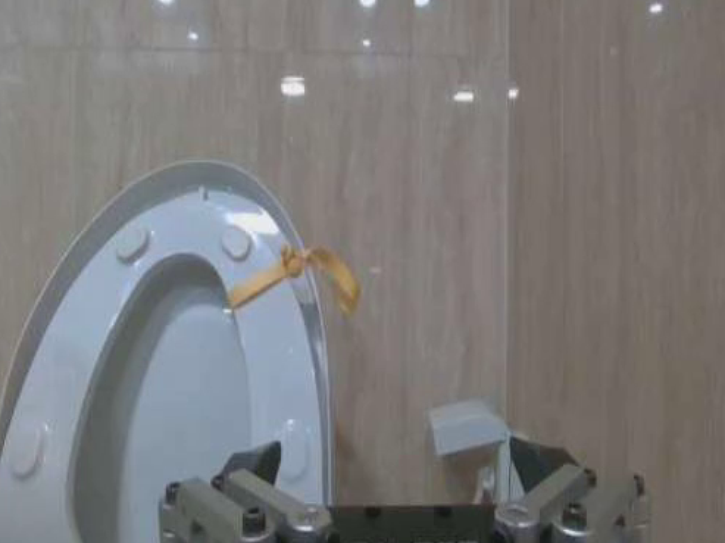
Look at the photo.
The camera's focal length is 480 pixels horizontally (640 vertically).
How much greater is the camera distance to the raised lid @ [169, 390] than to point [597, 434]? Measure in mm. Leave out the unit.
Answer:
129
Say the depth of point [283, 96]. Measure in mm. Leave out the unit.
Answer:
884
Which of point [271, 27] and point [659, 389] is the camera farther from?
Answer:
point [271, 27]
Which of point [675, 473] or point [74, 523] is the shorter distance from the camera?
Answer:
point [675, 473]
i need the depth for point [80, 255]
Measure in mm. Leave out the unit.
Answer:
617
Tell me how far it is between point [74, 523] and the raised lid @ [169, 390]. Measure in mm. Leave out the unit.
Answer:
146
